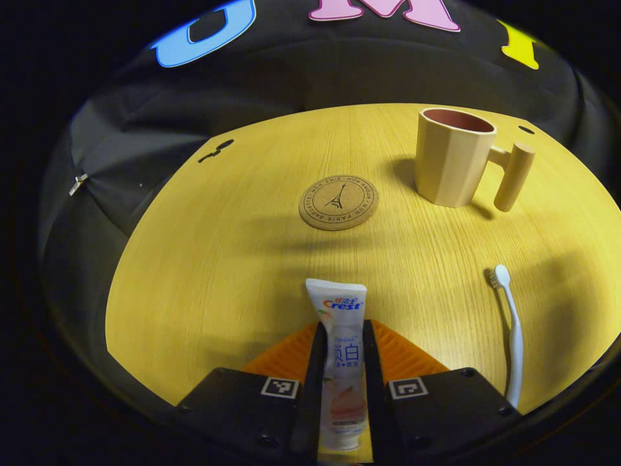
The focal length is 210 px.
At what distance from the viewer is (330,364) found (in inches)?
4.05

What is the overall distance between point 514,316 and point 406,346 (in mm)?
108

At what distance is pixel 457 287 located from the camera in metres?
0.136

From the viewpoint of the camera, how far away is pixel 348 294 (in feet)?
0.428

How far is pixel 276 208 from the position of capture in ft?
0.842

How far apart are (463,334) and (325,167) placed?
0.932 ft

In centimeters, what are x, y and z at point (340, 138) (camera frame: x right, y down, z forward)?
(4.7, -19.3, 33.6)

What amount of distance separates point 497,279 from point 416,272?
76 mm

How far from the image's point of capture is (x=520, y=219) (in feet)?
0.481

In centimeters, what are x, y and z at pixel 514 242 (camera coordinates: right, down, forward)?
(20.8, 0.9, 13.6)

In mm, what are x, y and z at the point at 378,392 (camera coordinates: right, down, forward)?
(24, 75, 58)

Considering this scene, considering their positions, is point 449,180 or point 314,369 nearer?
point 314,369

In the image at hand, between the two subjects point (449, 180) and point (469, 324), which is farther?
point (449, 180)

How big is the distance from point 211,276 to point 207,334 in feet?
0.252

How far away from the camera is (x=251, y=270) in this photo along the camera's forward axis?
8.18 inches

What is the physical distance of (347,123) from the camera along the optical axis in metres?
0.375

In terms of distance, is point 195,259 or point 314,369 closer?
point 314,369

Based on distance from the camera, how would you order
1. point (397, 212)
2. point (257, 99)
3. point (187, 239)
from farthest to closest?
1. point (257, 99)
2. point (187, 239)
3. point (397, 212)

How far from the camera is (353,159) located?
0.284m

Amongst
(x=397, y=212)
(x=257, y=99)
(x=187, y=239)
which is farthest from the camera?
(x=257, y=99)

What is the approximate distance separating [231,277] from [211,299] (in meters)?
0.038

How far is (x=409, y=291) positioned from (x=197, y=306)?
0.722 feet

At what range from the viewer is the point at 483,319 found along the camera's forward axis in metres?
0.110
